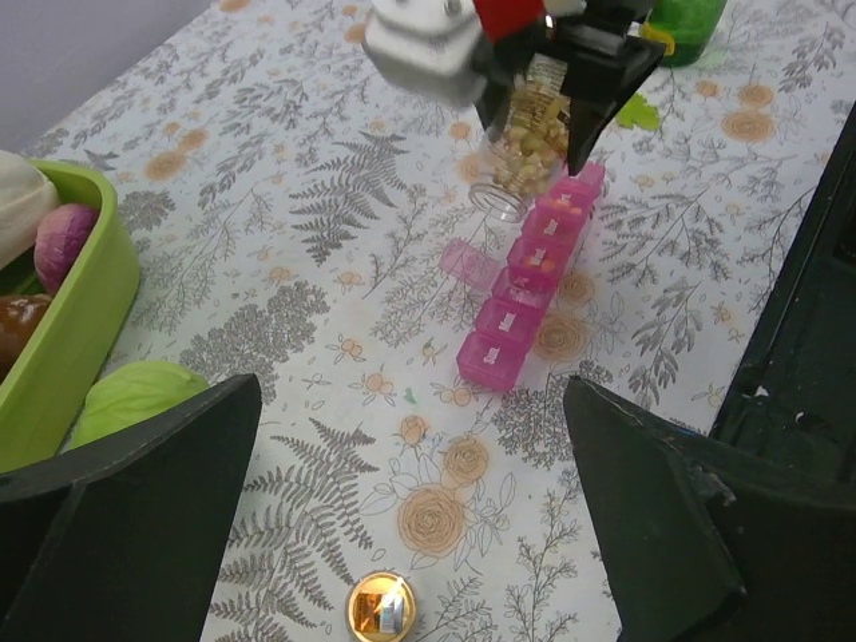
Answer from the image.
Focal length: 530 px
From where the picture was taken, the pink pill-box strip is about 334 mm away.
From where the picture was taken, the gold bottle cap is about 276 mm away.
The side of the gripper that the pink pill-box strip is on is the right.
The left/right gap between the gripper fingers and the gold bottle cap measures 17 mm to the left.
